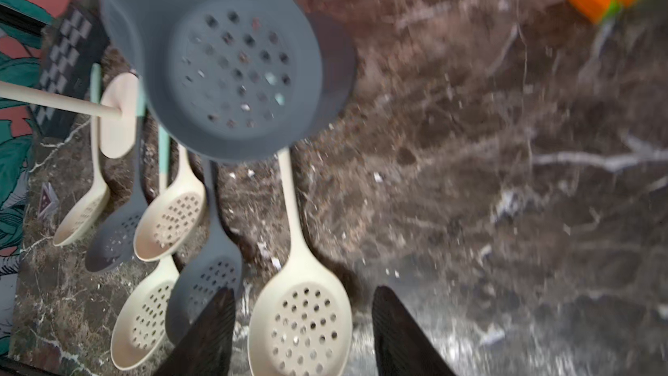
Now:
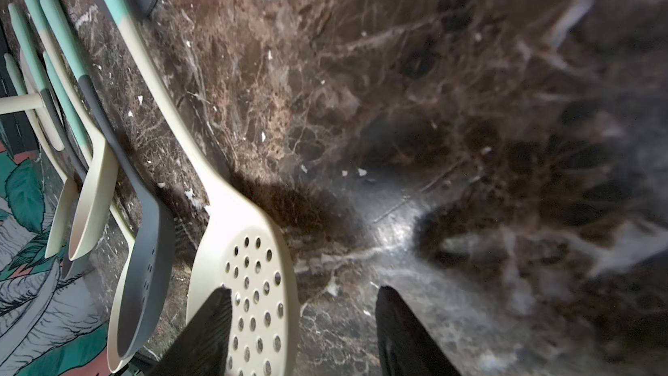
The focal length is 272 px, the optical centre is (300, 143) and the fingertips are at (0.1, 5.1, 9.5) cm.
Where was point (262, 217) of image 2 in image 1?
[332, 278]
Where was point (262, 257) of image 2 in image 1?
[320, 303]
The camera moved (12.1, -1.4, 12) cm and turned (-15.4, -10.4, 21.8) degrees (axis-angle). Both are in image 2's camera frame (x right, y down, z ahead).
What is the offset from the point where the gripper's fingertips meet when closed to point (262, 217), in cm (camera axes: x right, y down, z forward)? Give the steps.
Match in image 1: (332, 278)
Lens distortion: small
Without the rotation = (332, 278) rotated by (15.4, 10.4, -21.8) degrees = (412, 172)
Disparity in x = 412 − 262 = 150 px
Pixels from centre = 412 − 300 = 112 px
Depth = (focal length × move right − pixels from centre × move ahead) ÷ disparity = (272 × 12.1 − 112 × 12) ÷ 150 = (3291.2 − 1344) ÷ 150 = 1947.2 ÷ 150 = 13.0 cm
Right of the camera ≈ -1.8 cm
Down from the camera ≈ 3.3 cm
From the fingertips = (right, down, depth) − fingertips = (-1.8, 3.3, 13.0) − (0.1, 5.1, 9.5) = (-1.9, -1.8, 3.5) cm
Between the fingers? no
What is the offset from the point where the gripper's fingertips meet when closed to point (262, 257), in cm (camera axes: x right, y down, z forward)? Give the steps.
Match in image 1: (320, 303)
Lens distortion: small
Without the rotation = (320, 303) rotated by (15.4, 10.4, -21.8) degrees = (407, 196)
Disparity in x = 407 − 262 = 145 px
Pixels from centre = 407 − 300 = 107 px
Depth = (focal length × move right − pixels from centre × move ahead) ÷ disparity = (272 × 12.1 − 107 × 12) ÷ 145 = (3291.2 − 1284) ÷ 145 = 2007.2 ÷ 145 = 13.8 cm
Right of the camera ≈ -2.0 cm
Down from the camera ≈ 5.4 cm
From the fingertips = (right, down, depth) − fingertips = (-2.0, 5.4, 13.8) − (0.1, 5.1, 9.5) = (-2.1, 0.3, 4.3) cm
Between the fingers? no
